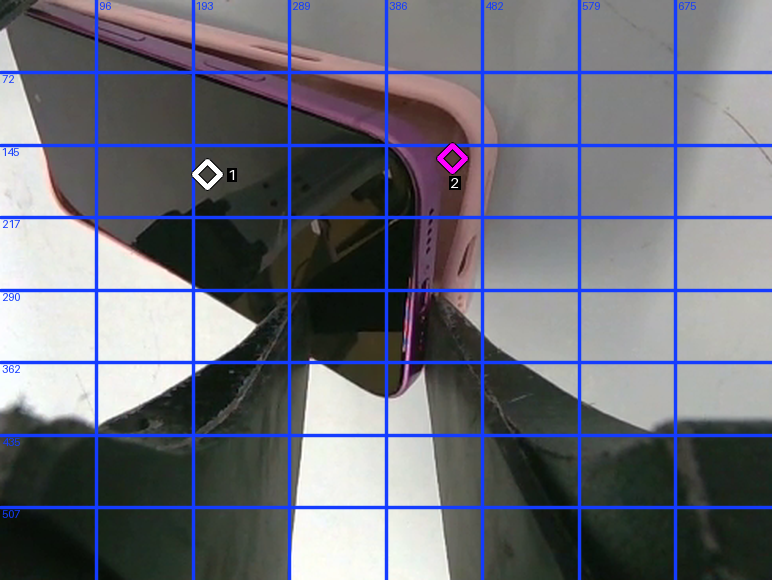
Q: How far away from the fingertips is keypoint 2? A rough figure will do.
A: It's 4 cm.
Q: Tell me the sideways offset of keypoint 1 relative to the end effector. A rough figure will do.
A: Roughly 4 cm to the left.
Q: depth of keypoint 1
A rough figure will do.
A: The camera is 16 cm from keypoint 1.
